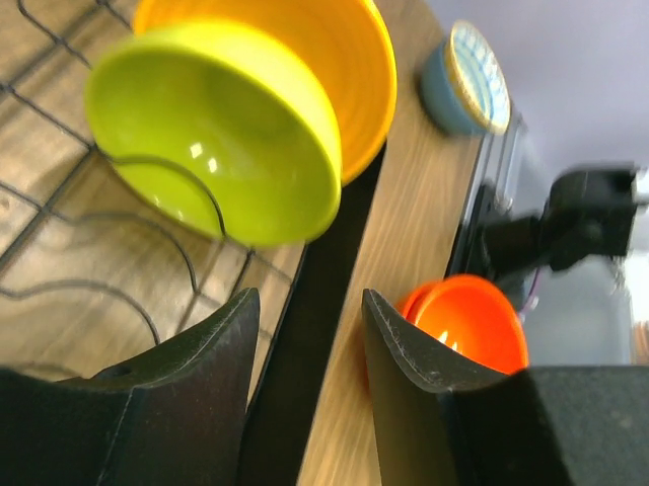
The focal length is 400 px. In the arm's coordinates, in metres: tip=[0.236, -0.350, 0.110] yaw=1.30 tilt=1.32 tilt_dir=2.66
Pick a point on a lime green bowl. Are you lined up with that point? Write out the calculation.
Lime green bowl: at (201, 106)
Where the gripper would land if lowered vertically: (205, 329)
Offset right in the picture ≈ -0.036 m
Offset up in the picture ≈ 0.096 m
Picture right, in the arm's axes = (cos(yaw), sin(yaw)) = (cos(1.30), sin(1.30)) = (0.267, 0.964)
Picture up, in the arm's axes = (-sin(yaw), cos(yaw)) = (-0.964, 0.267)
Move = offset right × picture right + offset up × picture up = -0.036 × (0.267, 0.964) + 0.096 × (-0.964, 0.267) = (-0.102, -0.009) m
Target = tip + move = (0.236, -0.350) + (-0.102, -0.009) = (0.134, -0.359) m
Length of the move = √((-0.102)² + (-0.009)²) = 0.102 m
Lined up (within 0.02 m)? 0.102 ≥ 0.02, so no
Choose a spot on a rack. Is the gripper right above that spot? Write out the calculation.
Rack: at (104, 277)
Where the gripper would land if lowered vertically: (205, 329)
Offset right in the picture ≈ -0.054 m
Offset up in the picture ≈ 0.018 m
Picture right, in the arm's axes = (cos(yaw), sin(yaw)) = (cos(1.30), sin(1.30)) = (0.267, 0.964)
Picture up, in the arm's axes = (-sin(yaw), cos(yaw)) = (-0.964, 0.267)
Move = offset right × picture right + offset up × picture up = -0.054 × (0.267, 0.964) + 0.018 × (-0.964, 0.267) = (-0.032, -0.047) m
Target = tip + move = (0.236, -0.350) + (-0.032, -0.047) = (0.204, -0.397) m
Length of the move = √((-0.032)² + (-0.047)²) = 0.057 m
Lined up (within 0.02 m)? 0.057 ≥ 0.02, so no
